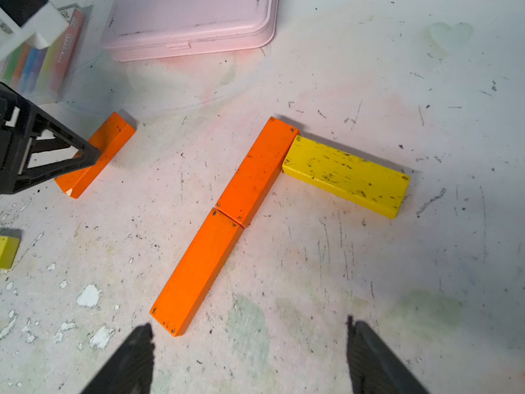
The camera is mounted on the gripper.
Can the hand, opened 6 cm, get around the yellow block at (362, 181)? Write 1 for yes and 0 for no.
1
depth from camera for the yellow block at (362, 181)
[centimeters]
22.6 cm
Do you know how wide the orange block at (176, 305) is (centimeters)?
3.1 cm
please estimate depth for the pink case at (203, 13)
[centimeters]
31.7 cm
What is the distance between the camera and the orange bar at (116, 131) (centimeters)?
31.9 cm
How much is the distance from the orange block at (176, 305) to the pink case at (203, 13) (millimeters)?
262 mm
